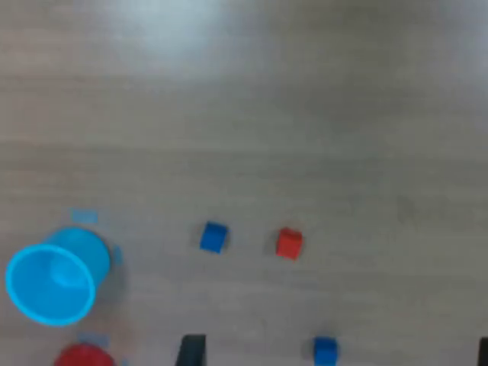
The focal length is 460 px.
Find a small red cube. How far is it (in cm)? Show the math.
Pixel: (290, 240)
Opposite edges: (286, 257), (292, 230)
Size in the image = √((292 − 286)² + (257 − 230)²) = 28 px
Real size ≈ 3.2 cm
Distance from the camera = focal length × real size / size in the image = 460 × 3.2 / 28 = 52.6 cm
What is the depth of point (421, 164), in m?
0.517
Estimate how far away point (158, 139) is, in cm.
52.9
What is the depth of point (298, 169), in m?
0.528
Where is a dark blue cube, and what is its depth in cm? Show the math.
Pixel: (212, 240)
Opposite edges: (210, 250), (217, 224)
Size in the image = √((217 − 210)² + (250 − 224)²) = 27 px
Real size ≈ 3.3 cm
Distance from the camera = focal length × real size / size in the image = 460 × 3.3 / 27 = 56.2 cm
